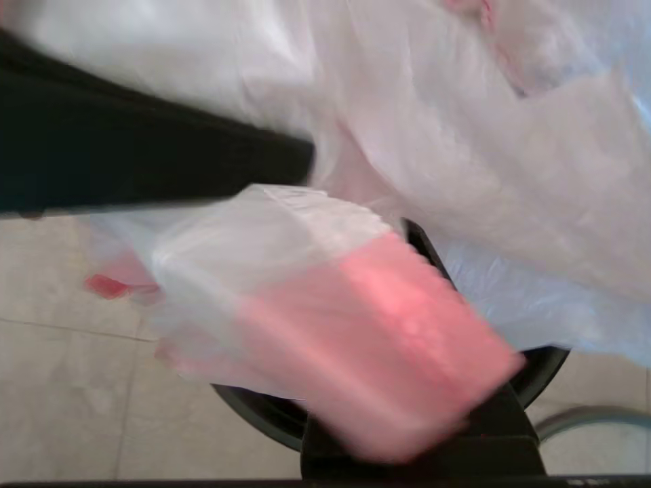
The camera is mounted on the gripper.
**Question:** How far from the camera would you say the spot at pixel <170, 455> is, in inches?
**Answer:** ~21.9 inches

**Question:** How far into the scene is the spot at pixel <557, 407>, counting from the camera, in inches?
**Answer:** ~16.9 inches

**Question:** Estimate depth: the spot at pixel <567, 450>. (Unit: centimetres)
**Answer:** ~42.3 centimetres

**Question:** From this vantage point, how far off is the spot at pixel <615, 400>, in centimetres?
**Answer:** ~41.5 centimetres

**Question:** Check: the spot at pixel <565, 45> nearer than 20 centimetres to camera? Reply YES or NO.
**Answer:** NO

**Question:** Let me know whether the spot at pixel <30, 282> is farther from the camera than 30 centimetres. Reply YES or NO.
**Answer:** YES

